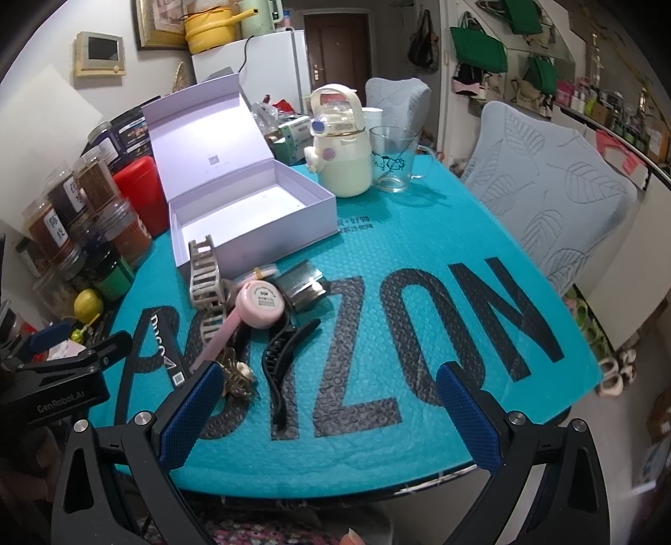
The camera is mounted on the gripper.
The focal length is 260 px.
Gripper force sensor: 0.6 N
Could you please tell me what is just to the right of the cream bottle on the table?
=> A clear glass mug
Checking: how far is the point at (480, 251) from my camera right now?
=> 12.5 inches
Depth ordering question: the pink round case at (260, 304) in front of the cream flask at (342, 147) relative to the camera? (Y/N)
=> Y
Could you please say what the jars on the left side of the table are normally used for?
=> Storing spices or dry foods
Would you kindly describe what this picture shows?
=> A gripper reaches toward a cluttered kitchen table with a turquoise cover, holding an open box, hair accessories, jars and drinkware, with chairs and shelves behind.
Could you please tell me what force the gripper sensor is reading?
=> 0.6 N
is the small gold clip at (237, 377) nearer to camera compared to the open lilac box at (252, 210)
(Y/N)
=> Y
